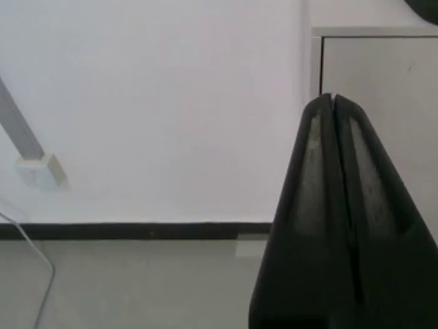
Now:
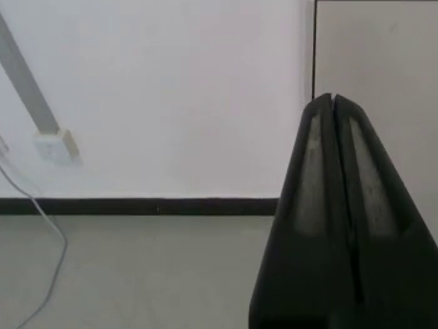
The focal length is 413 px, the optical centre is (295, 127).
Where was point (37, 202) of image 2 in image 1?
[21, 227]
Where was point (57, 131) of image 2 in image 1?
[41, 156]
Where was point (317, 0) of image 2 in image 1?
[325, 37]
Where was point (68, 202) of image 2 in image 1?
[56, 227]
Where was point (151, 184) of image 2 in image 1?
[143, 209]
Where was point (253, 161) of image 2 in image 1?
[252, 186]
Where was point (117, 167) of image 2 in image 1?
[107, 191]
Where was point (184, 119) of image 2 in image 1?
[177, 143]
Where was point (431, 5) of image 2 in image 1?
out of view
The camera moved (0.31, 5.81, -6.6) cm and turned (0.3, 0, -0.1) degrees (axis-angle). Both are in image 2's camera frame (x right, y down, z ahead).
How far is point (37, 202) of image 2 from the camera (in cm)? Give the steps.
In image 1: (21, 227)
Lens distortion: small
Without the rotation = (21, 227) rotated by (-0.3, 0, 0.1) degrees = (20, 229)
Disparity in y = 229 - 202 = 27 px
Pixels from centre = 229 - 127 = 102 px
Depth = (focal length · move down - pixels from centre · move ahead) / disparity = (413 · 5.81 - 102 · (-6.6)) / 27 = (2399.53 - (-673.2)) / 27 = 3072.73 / 27 = 113.8 cm
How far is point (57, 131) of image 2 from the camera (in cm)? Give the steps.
In image 1: (41, 156)
Lens distortion: small
Without the rotation = (41, 156) rotated by (-0.3, 0, 0.1) degrees = (41, 158)
Disparity in y = 158 - 131 = 27 px
Pixels from centre = 158 - 127 = 31 px
Depth = (focal length · move down - pixels from centre · move ahead) / disparity = (413 · 5.81 - 31 · (-6.6)) / 27 = (2399.53 - (-204.6)) / 27 = 2604.13 / 27 = 96.4 cm
